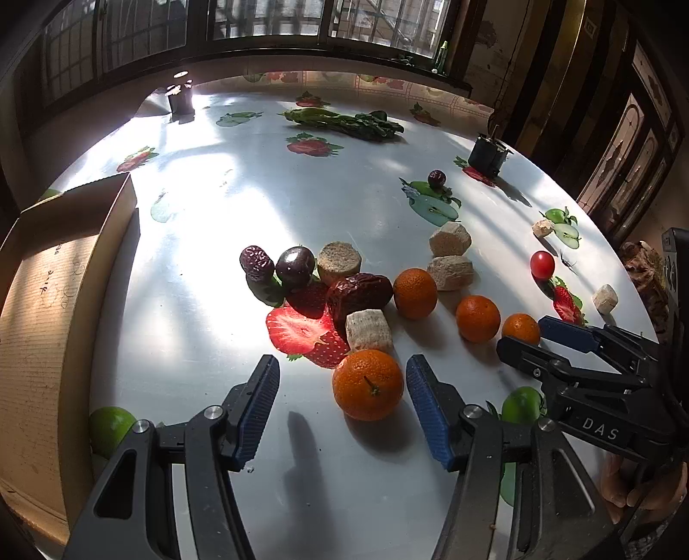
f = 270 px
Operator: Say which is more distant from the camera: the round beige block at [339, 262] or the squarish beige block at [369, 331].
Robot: Farther: the round beige block
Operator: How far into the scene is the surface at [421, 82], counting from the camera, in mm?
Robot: Around 942 millimeters.
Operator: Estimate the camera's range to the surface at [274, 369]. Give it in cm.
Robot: About 10.7 centimeters.
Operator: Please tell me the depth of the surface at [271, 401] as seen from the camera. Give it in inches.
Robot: That's 4.0 inches.
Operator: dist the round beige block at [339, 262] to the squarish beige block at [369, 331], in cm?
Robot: About 5.2 centimeters, straight-line.
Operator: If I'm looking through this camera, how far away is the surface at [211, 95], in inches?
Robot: Looks like 17.2 inches.
